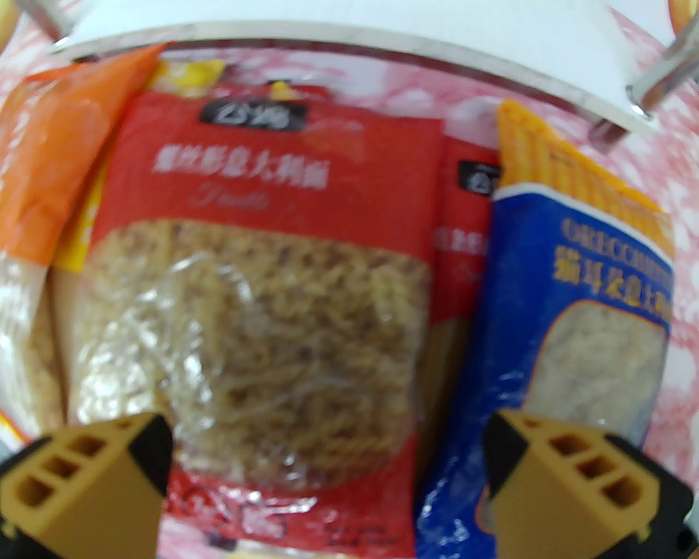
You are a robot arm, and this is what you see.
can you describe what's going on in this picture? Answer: several bags of pasta are lying side by side on a pink and white surface, with a big red one in the middle, a blue and yellow one on the right and an orange one on the left. two yellow gripper fingers with black parts reach in from the bottom corners. a white object with metal legs or supports sits across the top.
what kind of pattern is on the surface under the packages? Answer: blotchy pink and white
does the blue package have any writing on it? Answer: yes, it does
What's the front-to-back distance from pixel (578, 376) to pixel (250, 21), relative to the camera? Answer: approximately 4.4cm
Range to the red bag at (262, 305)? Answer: approximately 13.3cm
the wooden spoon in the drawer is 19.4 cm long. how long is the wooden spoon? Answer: 19.4 cm
